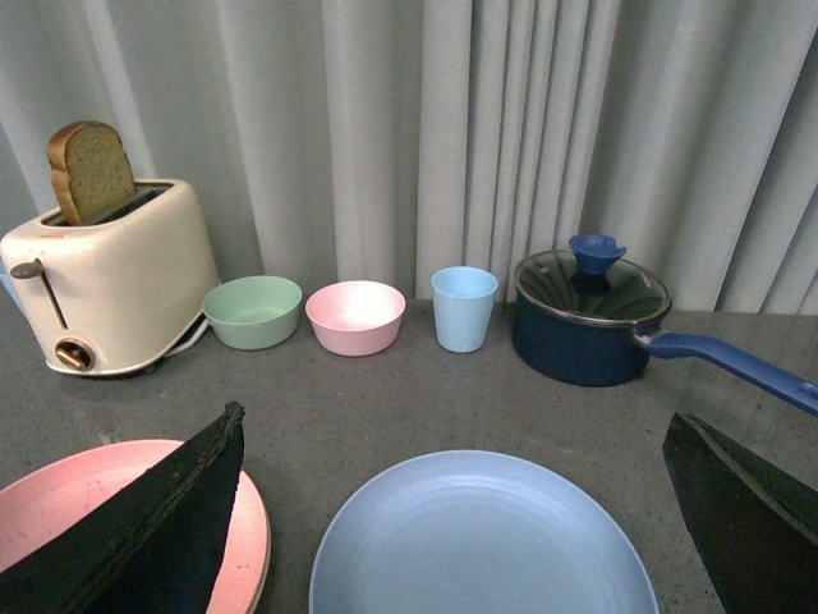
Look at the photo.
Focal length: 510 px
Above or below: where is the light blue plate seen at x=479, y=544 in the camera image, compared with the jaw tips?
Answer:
below
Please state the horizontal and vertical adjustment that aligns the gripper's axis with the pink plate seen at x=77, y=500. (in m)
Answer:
0.266 to the left, 0.252 down
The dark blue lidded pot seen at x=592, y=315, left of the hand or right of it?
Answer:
right
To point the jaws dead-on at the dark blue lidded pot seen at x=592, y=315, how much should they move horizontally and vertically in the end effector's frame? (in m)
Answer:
0.171 to the right, 0.183 down
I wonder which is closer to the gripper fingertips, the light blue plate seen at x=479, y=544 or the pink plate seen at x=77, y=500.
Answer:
light blue plate
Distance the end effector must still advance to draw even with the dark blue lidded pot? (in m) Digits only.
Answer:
0.358
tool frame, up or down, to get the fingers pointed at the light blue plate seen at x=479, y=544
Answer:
down
